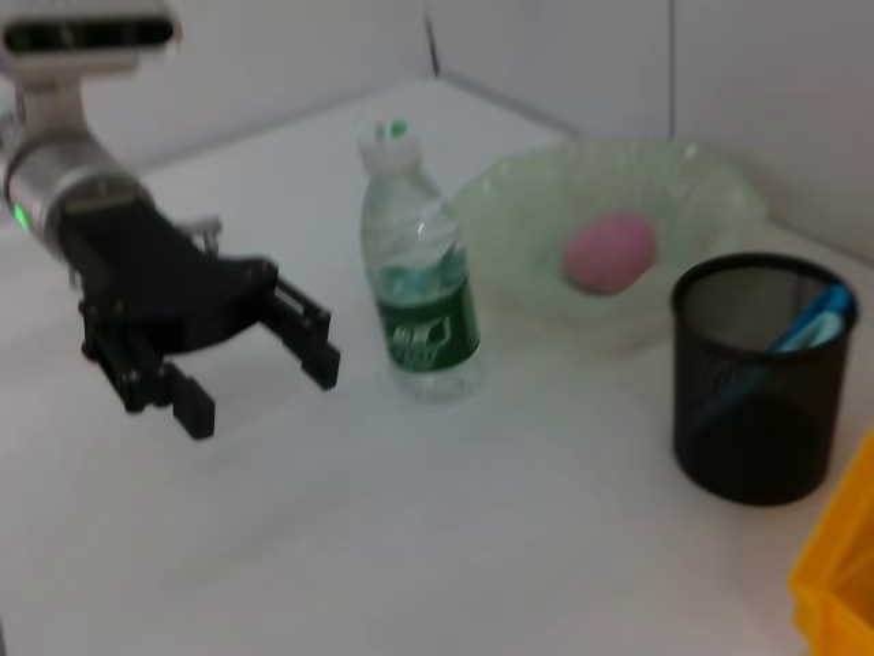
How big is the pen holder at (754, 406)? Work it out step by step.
Physical size ~ 12.7 cm
Opposite edges: (765, 254), (765, 504)
Size in the image = 504 - 254 = 250 px
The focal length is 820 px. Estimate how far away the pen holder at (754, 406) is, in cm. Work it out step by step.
Depth = focal length * physical size / size in the image = 820 * 12.7 / 250 = 41.7 cm
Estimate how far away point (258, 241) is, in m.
0.731
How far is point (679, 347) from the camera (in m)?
0.406
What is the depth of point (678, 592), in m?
0.394
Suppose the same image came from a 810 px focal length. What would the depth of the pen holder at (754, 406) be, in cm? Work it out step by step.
Depth = focal length * physical size / size in the image = 810 * 12.7 / 250 = 41.1 cm
